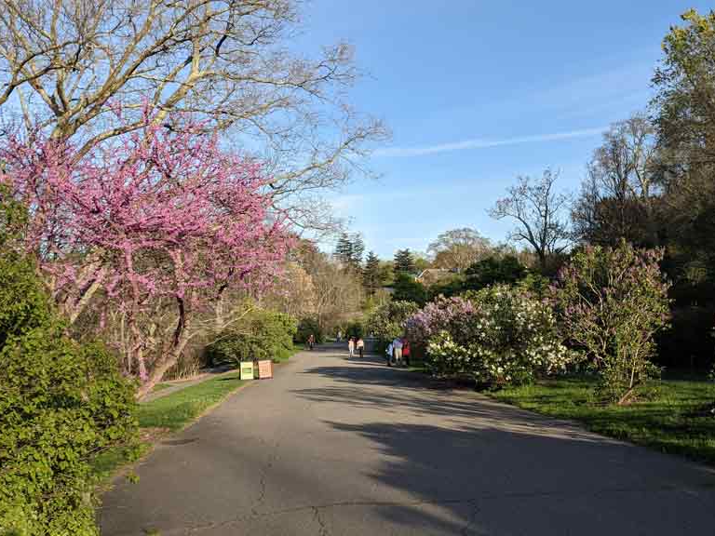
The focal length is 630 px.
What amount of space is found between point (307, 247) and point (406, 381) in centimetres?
1447

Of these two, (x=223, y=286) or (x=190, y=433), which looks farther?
(x=190, y=433)

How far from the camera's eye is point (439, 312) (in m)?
22.0

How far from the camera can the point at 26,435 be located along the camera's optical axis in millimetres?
3961

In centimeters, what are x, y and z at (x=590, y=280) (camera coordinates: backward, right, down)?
(-1532, 561, 30)

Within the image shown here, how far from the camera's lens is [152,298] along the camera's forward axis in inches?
304

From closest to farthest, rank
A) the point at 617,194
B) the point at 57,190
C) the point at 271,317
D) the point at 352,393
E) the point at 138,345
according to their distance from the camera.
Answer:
the point at 57,190, the point at 138,345, the point at 352,393, the point at 271,317, the point at 617,194

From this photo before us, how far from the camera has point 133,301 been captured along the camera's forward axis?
705 cm

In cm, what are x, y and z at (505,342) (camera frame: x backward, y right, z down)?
(-1843, 430, 218)

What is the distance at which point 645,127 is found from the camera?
1914 inches

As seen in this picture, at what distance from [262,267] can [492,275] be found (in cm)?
2455

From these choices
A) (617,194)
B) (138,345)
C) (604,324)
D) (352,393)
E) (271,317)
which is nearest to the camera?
(138,345)

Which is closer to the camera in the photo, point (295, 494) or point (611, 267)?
point (295, 494)

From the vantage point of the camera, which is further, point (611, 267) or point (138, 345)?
point (611, 267)

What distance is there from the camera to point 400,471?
810cm

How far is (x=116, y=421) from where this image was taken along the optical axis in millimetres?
5042

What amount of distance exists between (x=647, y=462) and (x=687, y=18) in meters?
28.2

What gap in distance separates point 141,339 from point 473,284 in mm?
25443

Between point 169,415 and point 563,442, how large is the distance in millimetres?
8360

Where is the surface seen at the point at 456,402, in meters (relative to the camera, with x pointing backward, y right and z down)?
(-16.10, 2.51, 3.42)

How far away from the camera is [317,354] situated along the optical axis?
46429 mm

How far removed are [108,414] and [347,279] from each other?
7296 cm

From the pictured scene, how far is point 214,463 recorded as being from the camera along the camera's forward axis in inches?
352
